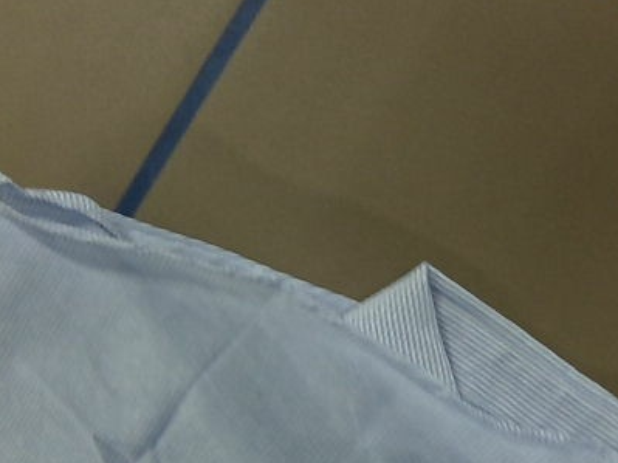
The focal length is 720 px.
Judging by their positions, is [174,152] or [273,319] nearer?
[273,319]

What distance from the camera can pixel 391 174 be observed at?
0.326 meters

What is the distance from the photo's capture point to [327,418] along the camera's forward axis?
29.2 cm

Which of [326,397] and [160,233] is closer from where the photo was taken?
[326,397]

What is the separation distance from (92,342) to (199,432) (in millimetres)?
65

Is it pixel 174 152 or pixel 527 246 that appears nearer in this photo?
pixel 527 246

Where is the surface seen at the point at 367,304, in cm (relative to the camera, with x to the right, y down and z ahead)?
(2.5, 3.1, 30.5)

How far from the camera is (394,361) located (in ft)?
0.956

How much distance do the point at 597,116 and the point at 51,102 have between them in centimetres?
25.4

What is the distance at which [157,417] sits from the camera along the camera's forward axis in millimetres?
308

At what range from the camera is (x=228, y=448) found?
29.8 centimetres

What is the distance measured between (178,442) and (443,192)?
159 millimetres

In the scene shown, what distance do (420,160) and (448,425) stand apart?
4.67 inches

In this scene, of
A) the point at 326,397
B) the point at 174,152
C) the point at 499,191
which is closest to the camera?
the point at 326,397

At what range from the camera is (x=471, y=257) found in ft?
1.037

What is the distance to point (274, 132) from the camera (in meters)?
0.338

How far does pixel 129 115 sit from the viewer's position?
35.0cm

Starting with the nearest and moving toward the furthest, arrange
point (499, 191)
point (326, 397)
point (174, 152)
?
point (326, 397)
point (499, 191)
point (174, 152)

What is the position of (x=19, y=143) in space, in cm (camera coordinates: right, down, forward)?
(-14.1, -4.3, 35.8)

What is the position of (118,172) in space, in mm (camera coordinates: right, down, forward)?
(-90, -28, 347)

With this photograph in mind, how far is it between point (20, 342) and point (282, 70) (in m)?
0.174

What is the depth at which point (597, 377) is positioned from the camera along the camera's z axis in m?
0.301

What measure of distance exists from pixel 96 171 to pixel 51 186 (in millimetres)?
24
